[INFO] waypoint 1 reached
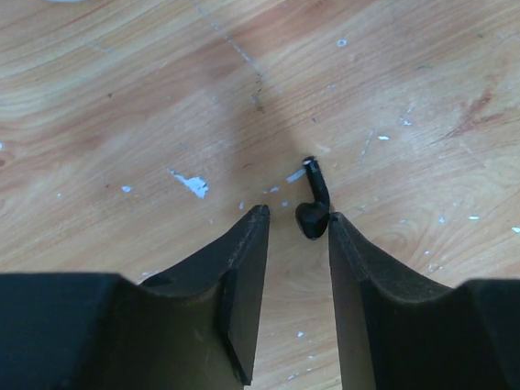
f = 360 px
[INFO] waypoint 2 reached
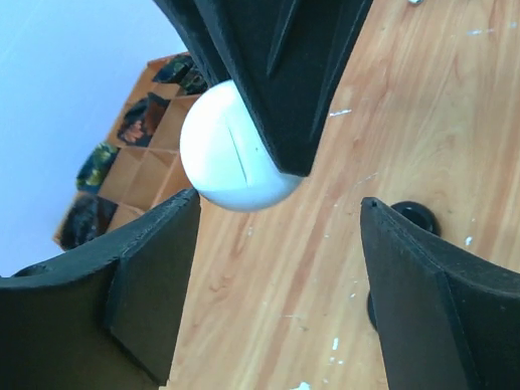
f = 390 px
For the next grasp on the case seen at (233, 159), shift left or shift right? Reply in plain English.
In this image, the case seen at (233, 159) sits on the gripper's left.
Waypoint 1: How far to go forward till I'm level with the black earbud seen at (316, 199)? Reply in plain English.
The forward distance from the fingertips along the tool axis to the black earbud seen at (316, 199) is 0.006 m.
